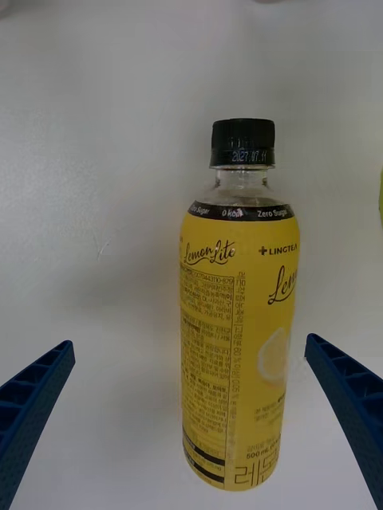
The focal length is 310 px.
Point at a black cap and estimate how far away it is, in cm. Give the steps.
Position in the image: (243, 142)
Endpoints: (211, 143), (274, 143)
Size in pixels = 274 - 211 = 63 px
Actual size ~ 2.9 cm
Distance from the camera = focal length * actual size / size in pixels = 310 * 2.9 / 63 = 14.3 cm
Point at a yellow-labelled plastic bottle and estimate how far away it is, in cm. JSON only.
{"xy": [238, 257], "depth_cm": 13.9}
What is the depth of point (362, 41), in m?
0.185
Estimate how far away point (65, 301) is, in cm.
18.9
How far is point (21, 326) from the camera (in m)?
0.188
